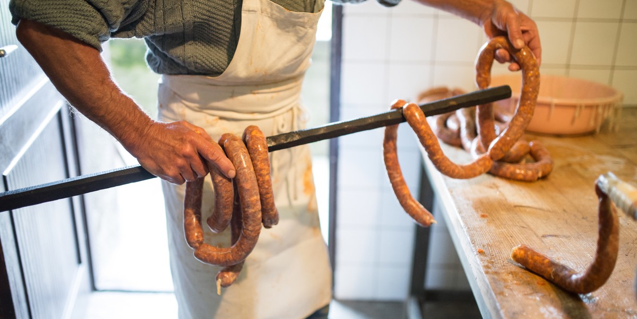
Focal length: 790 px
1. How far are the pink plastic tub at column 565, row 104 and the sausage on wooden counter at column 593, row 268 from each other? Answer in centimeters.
74 cm.
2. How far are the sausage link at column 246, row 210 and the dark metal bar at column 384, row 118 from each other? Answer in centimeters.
31 cm.
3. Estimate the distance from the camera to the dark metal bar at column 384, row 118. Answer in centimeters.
141 cm.
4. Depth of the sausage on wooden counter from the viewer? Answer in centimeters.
116 cm.
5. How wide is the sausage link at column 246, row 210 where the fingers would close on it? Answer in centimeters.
3 cm.
